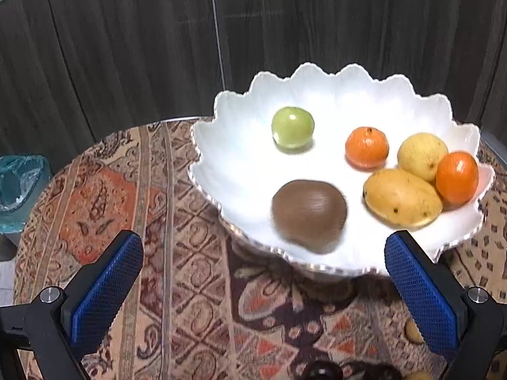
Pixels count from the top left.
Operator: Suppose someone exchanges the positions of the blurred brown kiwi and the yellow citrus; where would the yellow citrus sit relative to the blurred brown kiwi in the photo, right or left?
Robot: Left.
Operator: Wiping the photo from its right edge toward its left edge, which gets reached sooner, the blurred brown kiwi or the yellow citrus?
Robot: The yellow citrus.
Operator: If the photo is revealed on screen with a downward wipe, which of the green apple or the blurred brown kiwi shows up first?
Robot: The green apple.
